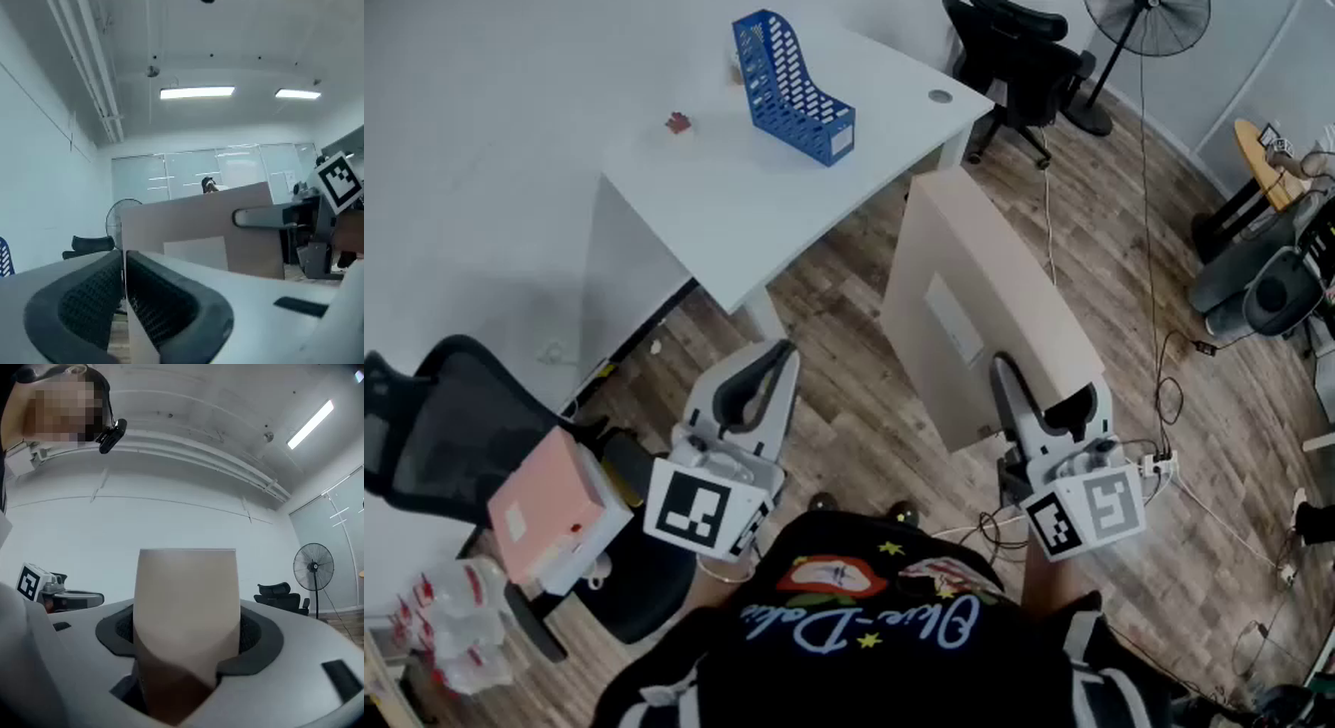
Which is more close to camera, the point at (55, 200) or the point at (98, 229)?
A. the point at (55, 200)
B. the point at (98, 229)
A
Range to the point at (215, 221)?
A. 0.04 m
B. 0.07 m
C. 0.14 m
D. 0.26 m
D
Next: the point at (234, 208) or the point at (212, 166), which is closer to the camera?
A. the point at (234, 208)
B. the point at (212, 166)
A
